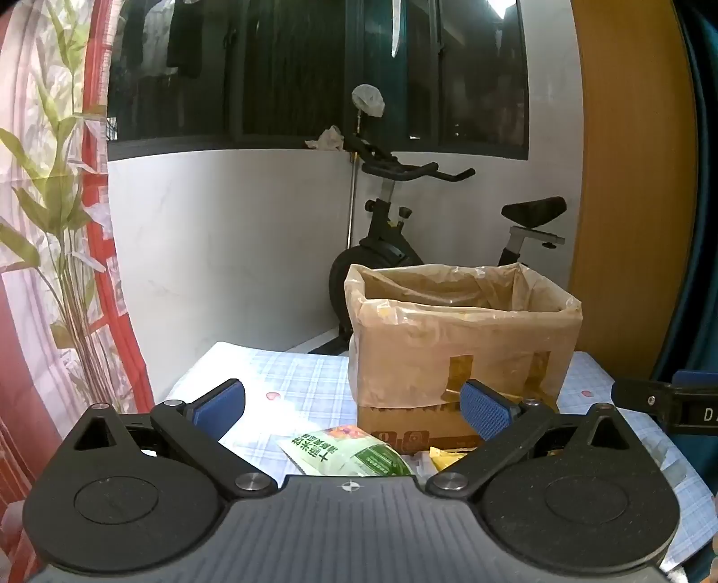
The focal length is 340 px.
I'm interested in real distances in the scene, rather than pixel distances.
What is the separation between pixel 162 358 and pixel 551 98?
72.42 inches

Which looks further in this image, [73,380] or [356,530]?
[73,380]

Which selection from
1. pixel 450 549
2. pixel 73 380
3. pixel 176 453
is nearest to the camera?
pixel 450 549

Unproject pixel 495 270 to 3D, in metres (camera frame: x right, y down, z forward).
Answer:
(0.245, -0.057, 0.534)

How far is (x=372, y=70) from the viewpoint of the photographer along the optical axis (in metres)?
1.647

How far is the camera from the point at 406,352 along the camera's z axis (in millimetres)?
371

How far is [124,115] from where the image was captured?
88.9 cm

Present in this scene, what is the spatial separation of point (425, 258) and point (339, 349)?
0.610 metres

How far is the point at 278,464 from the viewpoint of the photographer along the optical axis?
1.387 feet

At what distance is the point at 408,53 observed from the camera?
1.485 meters

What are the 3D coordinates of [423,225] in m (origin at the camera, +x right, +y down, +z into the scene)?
(0.344, -0.369, 1.546)

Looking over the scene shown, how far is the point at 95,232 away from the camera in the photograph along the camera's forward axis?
560mm

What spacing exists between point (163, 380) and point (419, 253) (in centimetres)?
128.0

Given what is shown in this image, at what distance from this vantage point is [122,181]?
868 millimetres

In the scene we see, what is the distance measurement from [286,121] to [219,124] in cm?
36.6

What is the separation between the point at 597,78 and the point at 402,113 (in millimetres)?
1273

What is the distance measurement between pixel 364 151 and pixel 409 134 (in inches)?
20.38

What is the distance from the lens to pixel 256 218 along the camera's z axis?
4.382ft

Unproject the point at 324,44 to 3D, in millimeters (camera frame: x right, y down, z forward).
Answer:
(-150, -1458, 1477)

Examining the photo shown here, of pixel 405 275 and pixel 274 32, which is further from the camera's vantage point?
pixel 274 32

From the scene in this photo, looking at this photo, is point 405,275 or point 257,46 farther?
point 257,46

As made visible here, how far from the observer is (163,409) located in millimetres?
85

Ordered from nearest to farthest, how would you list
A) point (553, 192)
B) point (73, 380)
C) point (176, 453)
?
1. point (176, 453)
2. point (73, 380)
3. point (553, 192)
